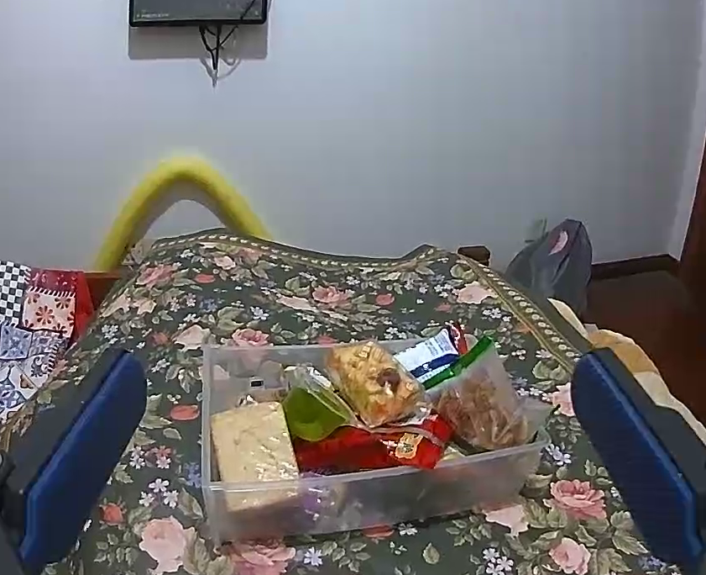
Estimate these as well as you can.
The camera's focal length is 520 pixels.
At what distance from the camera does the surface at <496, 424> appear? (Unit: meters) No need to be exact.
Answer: Estimated at 0.37 meters.
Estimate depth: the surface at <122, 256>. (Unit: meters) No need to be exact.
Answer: Looks like 1.54 meters.
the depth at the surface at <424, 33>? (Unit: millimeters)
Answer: 1480 millimeters from the camera.
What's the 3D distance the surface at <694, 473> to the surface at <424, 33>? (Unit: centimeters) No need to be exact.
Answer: Around 165 centimeters, point to point.
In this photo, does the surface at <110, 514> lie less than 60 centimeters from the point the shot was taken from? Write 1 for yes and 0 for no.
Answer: 1
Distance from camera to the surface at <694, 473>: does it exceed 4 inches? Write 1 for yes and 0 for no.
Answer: 0
